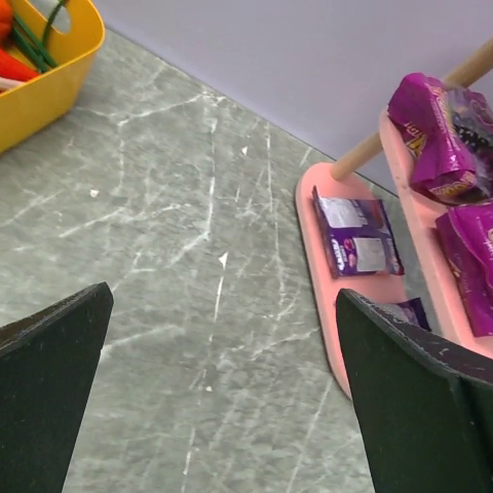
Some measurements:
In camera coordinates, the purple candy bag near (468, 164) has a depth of 404mm.
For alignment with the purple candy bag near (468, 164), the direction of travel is right.
